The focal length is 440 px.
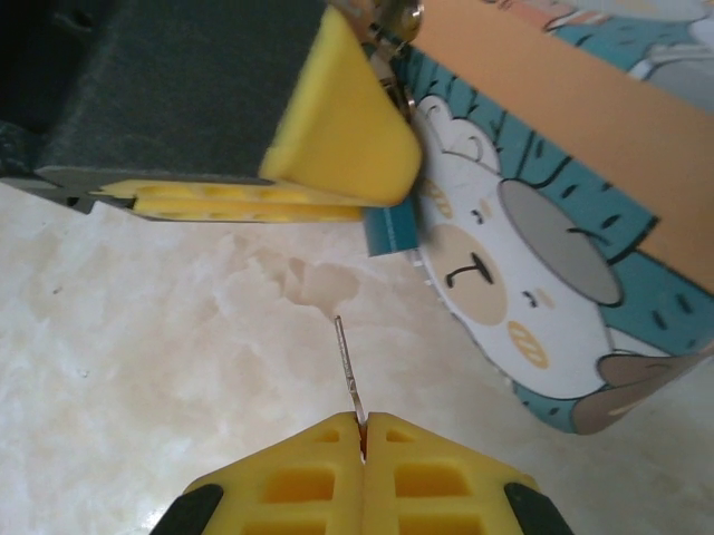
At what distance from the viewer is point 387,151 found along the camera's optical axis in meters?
0.097

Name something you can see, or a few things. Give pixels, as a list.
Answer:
- key (348,362)

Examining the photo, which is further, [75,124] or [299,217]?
[299,217]

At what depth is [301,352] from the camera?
7.80 inches

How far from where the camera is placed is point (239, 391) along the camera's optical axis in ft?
0.646

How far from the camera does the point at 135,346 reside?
21.9cm

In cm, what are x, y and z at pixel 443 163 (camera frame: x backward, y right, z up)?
(-10.2, 2.0, 2.5)

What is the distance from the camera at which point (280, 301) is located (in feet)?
0.693

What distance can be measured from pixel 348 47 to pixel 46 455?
23.0 cm

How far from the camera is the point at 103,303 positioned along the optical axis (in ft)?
0.770

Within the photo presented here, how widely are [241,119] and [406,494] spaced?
0.070 meters

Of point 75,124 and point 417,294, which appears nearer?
point 75,124

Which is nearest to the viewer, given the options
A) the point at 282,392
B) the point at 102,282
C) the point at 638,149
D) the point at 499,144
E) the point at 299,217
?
the point at 638,149

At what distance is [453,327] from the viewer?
0.188 metres

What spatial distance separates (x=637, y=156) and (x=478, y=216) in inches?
1.50

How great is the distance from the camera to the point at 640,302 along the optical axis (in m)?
0.072

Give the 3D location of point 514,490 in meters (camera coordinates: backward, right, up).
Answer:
(-0.062, 0.022, -0.031)

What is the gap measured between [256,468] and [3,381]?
0.234 m
